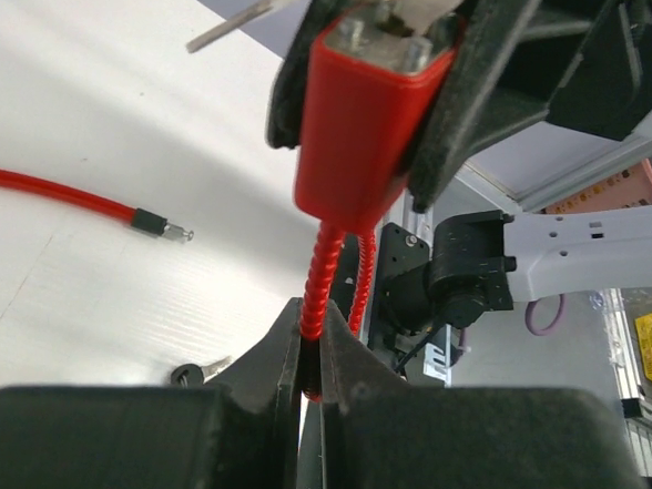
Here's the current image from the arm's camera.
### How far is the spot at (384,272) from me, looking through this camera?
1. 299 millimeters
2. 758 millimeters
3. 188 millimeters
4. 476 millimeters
4

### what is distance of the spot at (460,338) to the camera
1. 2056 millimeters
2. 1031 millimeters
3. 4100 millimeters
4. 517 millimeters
4

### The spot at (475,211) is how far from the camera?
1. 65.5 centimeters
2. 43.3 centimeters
1

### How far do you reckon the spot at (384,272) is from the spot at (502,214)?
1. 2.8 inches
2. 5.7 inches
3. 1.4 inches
2

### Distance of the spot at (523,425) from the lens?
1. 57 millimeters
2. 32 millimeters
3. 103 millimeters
2

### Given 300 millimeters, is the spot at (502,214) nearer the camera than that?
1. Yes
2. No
2

